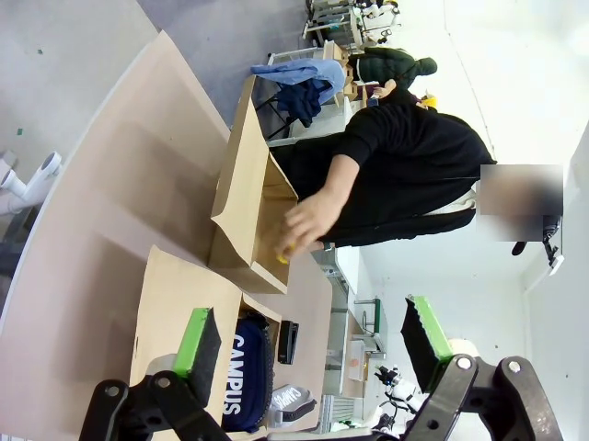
(1) I need the actual distance from point (337, 56) to point (398, 222), not the on-screen one. Reply in plain English.
Solution: Close to 2.06m.
(2) Identify the one closer to the camera: point (108, 196) or point (144, 22). Reply in plain English.
Solution: Point (108, 196) is nearer the lens.
(3) What depth does the camera see point (398, 222) at? Reply in plain English.
Solution: 0.95m.
(4) Point (490, 302) or point (475, 59), farther from camera? Reply in plain English.
Solution: Point (490, 302).
(5) Looking at this photo, is point (337, 56) farther from the camera than point (162, 183)?
Solution: Yes
